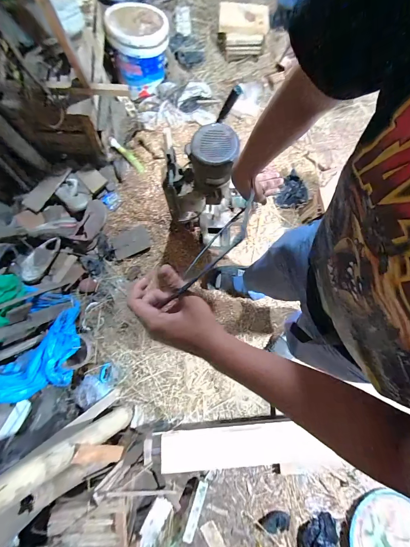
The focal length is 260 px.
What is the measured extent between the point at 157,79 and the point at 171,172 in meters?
0.98

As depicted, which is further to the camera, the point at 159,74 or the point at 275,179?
the point at 159,74

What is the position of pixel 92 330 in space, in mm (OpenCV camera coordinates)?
(-520, 257, 1254)

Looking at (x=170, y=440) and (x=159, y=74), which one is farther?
(x=159, y=74)

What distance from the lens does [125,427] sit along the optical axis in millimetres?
1173

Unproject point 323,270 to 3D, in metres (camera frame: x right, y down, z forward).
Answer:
(0.158, -0.006, 0.347)

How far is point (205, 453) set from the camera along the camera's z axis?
1.07 metres

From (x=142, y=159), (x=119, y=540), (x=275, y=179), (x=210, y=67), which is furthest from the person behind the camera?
(x=210, y=67)

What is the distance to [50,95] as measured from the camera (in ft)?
3.36

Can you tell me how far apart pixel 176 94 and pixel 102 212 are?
77.9 centimetres

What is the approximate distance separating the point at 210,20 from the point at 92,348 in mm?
2030

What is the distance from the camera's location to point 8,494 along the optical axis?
28.57 inches

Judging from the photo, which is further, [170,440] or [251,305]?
[251,305]

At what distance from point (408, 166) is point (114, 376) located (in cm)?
127.7

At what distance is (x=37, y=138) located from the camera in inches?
46.16

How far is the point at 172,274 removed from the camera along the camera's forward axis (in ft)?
1.12

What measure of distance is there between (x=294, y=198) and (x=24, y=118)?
128.4 centimetres

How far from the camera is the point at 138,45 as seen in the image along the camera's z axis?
3.899 ft

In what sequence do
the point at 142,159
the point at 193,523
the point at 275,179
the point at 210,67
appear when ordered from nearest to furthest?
1. the point at 275,179
2. the point at 193,523
3. the point at 142,159
4. the point at 210,67

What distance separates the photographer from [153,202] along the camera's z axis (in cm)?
131.0

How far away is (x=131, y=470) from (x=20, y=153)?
144.9cm

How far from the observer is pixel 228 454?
1.08 metres

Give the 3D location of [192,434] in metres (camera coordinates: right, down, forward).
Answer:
(-0.049, 0.632, 1.091)
